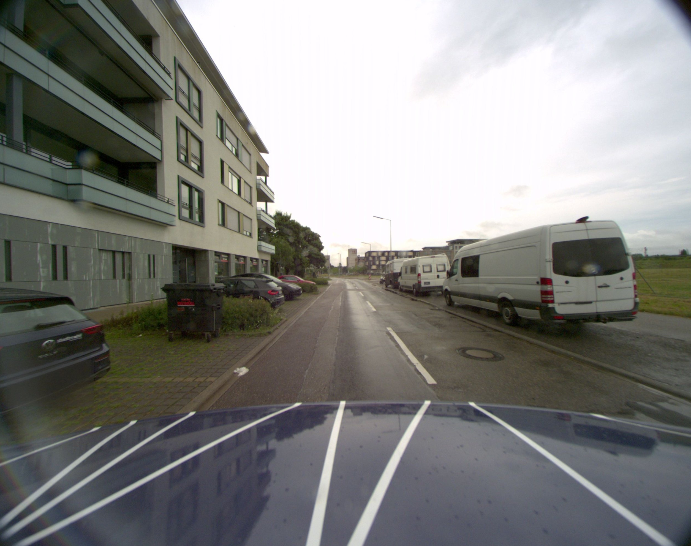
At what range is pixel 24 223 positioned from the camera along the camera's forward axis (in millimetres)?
7699

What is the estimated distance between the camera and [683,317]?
7273 millimetres

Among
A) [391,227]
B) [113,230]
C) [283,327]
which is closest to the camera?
[283,327]

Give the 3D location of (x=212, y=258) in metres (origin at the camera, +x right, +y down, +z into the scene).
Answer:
(-10.05, -1.05, 18.77)

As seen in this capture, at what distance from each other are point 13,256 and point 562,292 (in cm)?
1489

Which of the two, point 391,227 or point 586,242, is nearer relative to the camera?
point 586,242

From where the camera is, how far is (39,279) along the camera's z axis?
8.04 m

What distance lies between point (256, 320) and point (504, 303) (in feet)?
23.3

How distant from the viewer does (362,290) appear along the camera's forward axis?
22.4 metres

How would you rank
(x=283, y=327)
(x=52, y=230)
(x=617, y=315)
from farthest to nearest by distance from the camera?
(x=52, y=230) → (x=283, y=327) → (x=617, y=315)

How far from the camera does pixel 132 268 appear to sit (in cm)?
1163

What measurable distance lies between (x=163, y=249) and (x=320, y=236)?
174ft

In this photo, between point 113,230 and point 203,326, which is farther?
point 113,230

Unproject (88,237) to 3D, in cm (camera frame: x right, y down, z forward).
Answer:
(-1008, -137, 968)

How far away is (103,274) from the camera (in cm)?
1036

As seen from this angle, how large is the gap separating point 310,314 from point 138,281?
8.76 m

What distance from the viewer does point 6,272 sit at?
7.40m

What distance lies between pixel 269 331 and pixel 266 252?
2566 cm

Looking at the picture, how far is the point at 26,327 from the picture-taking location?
2.89 meters

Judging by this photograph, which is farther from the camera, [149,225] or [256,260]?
[256,260]

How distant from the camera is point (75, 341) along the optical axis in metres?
2.86

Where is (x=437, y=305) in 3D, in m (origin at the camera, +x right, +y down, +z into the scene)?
(4.46, 1.59, 12.32)

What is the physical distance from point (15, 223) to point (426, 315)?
542 inches
